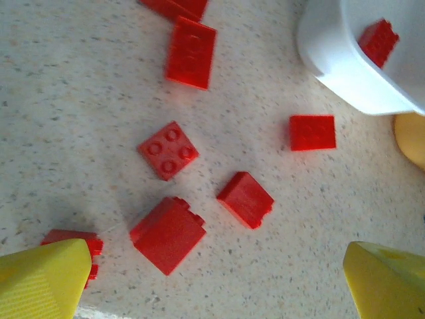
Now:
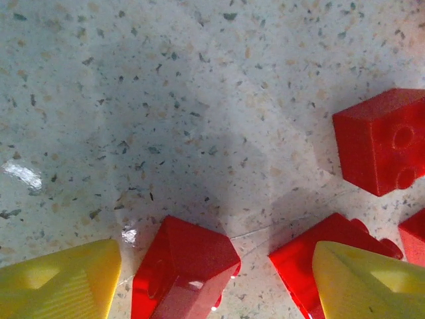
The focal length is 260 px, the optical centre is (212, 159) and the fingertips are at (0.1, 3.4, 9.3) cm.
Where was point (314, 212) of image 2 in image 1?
[150, 204]
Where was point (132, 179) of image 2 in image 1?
[23, 213]
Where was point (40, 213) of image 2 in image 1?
out of view
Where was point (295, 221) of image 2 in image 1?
[140, 213]
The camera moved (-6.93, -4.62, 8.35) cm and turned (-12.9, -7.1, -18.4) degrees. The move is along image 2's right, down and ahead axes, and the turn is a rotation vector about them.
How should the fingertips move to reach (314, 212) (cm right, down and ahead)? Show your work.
Same point in image 1: (150, 204)
Lens distortion: small
With the camera's turn undone = (150, 204) rotated by (12.9, 7.1, 18.4) degrees = (182, 129)
Shift in x = 182 − 314 = -132 px
Pixels from centre = 182 − 212 = -30 px
Depth = (focal length × move right − pixels from centre × move ahead) / shift = (260 × (-6.93) − (-30) × 8.35) / (-132) = (-1801.8 − (-250.5)) / (-132) = -1551.3 / (-132) = 11.8 cm
Right of the camera = (x − centre x) × depth / focal length = (314 − 212) × 11.8 / 260 = 4.6 cm
Down from the camera = (y − centre y) × depth / focal length = (212 − 159) × 11.8 / 260 = 2.4 cm
From the fingertips = (right, down, depth) − fingertips = (4.6, 2.4, 11.8) − (0.1, 3.4, 9.3) = (4.5, -1.0, 2.5) cm
Between the fingers? no
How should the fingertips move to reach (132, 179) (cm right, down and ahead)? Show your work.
Same point in image 1: (23, 213)
Lens distortion: small
With the camera's turn undone = (23, 213) rotated by (12.9, 7.1, 18.4) degrees = (70, 100)
Shift in y = 100 − 179 = -79 px
Pixels from centre = 100 − 159 = -59 px
Depth = (focal length × move down − pixels from centre × move ahead) / shift = (260 × (-4.62) − (-59) × 8.35) / (-79) = (-1201.2 − (-492.65)) / (-79) = -708.55 / (-79) = 9.0 cm
Right of the camera = (x − centre x) × depth / focal length = (132 − 212) × 9.0 / 260 = -2.8 cm
Down from the camera = (y − centre y) × depth / focal length = (179 − 159) × 9.0 / 260 = 0.7 cm
From the fingertips = (right, down, depth) − fingertips = (-2.8, 0.7, 9.0) − (0.1, 3.4, 9.3) = (-2.9, -2.7, -0.3) cm
Between the fingers? no
